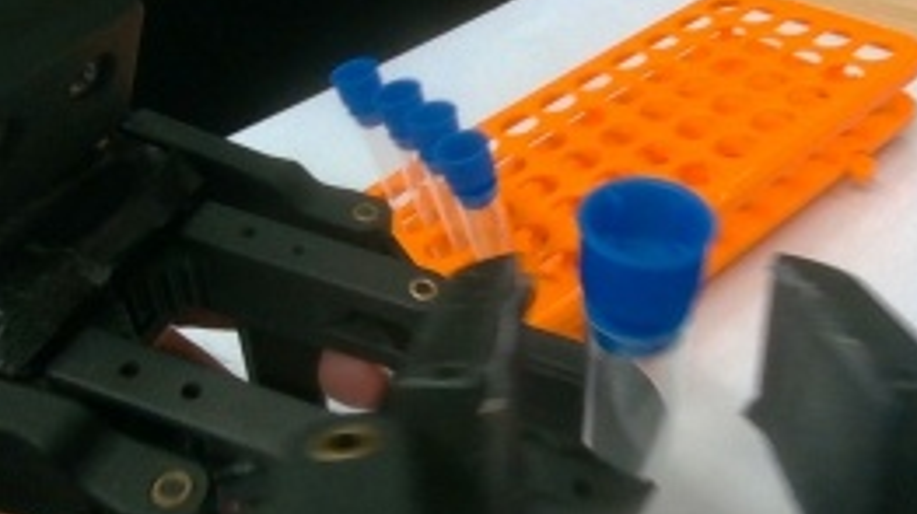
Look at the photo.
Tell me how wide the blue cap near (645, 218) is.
0.014 m.
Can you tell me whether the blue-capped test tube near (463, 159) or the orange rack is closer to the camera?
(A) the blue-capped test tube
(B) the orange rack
A
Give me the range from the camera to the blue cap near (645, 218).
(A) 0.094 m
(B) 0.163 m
A
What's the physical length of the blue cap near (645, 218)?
0.021 m.
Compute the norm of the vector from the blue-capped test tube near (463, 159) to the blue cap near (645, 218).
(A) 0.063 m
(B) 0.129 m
B
